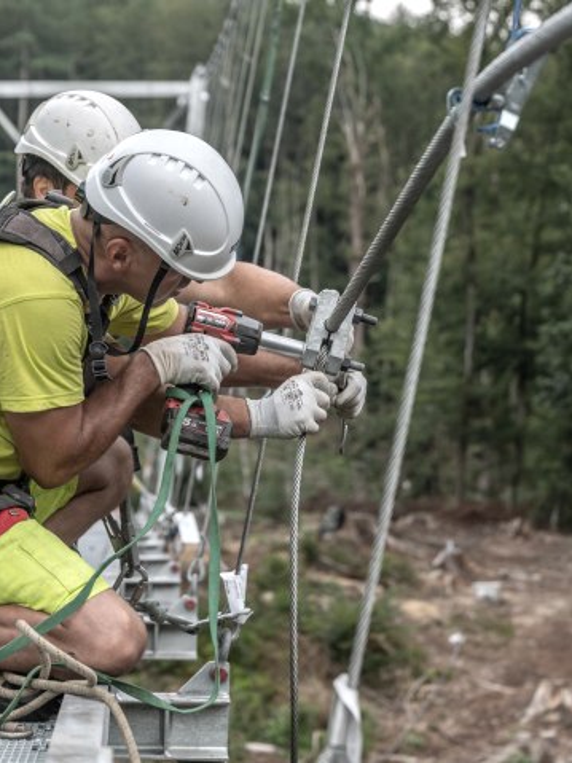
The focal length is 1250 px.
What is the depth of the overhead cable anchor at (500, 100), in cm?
252.9
